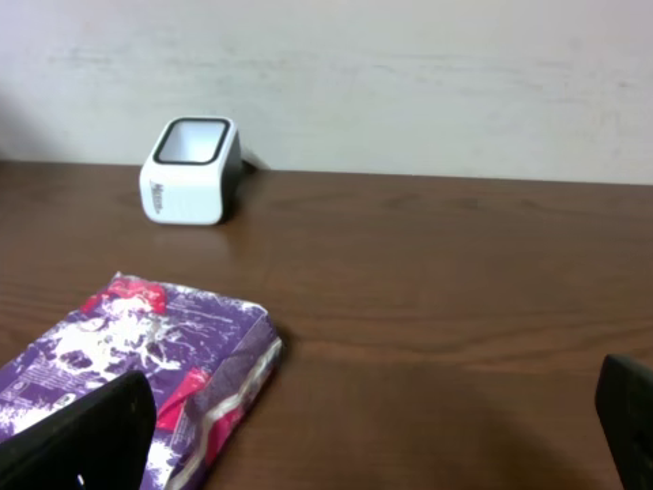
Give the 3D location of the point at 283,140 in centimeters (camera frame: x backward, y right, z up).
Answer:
(-60.8, -5.7, 14.2)

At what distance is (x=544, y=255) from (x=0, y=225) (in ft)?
1.941

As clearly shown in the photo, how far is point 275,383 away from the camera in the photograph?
1.022ft

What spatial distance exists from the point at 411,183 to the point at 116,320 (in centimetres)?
40.8

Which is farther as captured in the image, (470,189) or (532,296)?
(470,189)

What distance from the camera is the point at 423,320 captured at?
35.7 cm

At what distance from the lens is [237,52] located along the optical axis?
553 mm

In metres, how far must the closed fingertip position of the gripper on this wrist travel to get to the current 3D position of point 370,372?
0.228

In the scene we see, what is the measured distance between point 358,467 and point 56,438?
0.712 feet

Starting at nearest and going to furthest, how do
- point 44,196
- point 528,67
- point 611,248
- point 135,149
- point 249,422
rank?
point 249,422, point 611,248, point 528,67, point 44,196, point 135,149

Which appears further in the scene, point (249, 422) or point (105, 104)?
point (105, 104)

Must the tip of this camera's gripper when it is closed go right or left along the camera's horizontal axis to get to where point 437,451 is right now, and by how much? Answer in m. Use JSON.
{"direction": "right", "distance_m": 0.059}

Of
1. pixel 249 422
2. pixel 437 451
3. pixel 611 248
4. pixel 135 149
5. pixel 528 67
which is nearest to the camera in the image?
pixel 437 451

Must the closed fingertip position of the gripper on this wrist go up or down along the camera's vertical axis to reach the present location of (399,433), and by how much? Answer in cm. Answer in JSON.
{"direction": "down", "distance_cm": 8.3}

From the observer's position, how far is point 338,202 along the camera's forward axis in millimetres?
542

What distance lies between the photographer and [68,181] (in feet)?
2.037

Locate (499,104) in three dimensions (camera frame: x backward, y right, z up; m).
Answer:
(-0.538, 0.220, 0.178)

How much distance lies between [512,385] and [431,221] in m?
0.234

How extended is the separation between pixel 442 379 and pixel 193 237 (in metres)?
0.303

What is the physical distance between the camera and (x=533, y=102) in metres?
0.531

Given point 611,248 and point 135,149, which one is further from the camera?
point 135,149

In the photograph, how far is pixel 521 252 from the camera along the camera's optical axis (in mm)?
435

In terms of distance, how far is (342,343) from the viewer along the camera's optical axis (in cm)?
34.0

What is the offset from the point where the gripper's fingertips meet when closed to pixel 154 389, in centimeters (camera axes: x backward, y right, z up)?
(-14.3, -9.7, -4.1)

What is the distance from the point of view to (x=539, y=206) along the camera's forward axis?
0.518m

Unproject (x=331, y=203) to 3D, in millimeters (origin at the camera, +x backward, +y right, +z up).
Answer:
(-542, 7, 51)

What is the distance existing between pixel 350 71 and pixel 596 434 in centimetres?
46.1
